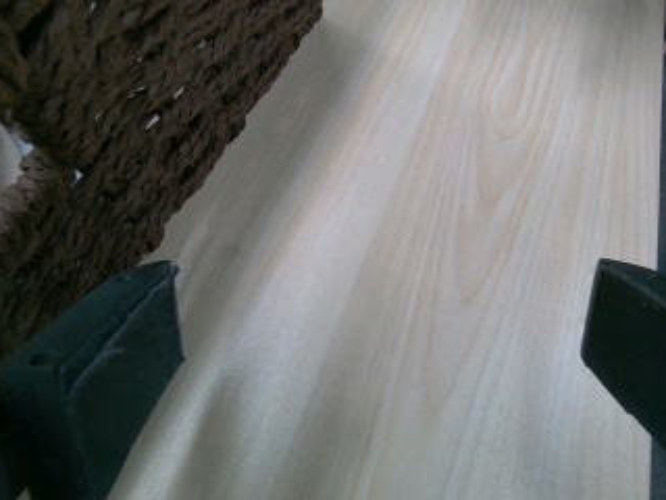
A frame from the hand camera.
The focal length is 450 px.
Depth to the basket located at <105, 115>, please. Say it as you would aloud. nine centimetres
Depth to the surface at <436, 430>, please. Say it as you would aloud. fourteen centimetres
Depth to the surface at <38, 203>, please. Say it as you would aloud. nine centimetres
